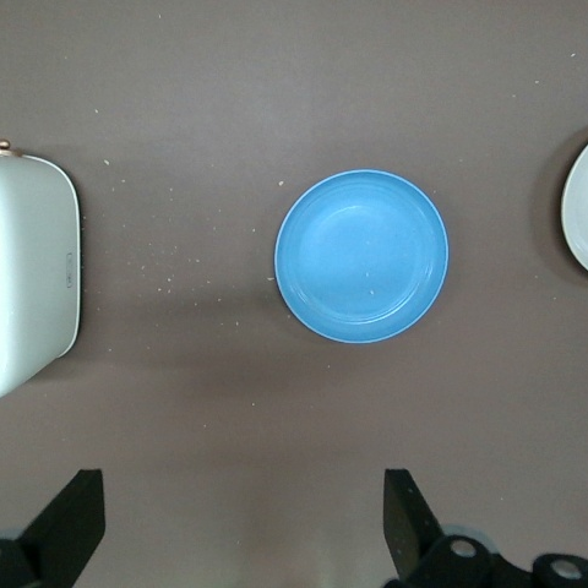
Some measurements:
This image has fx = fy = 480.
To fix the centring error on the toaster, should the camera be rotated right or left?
Left.
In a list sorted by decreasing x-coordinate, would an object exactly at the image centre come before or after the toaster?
Before.
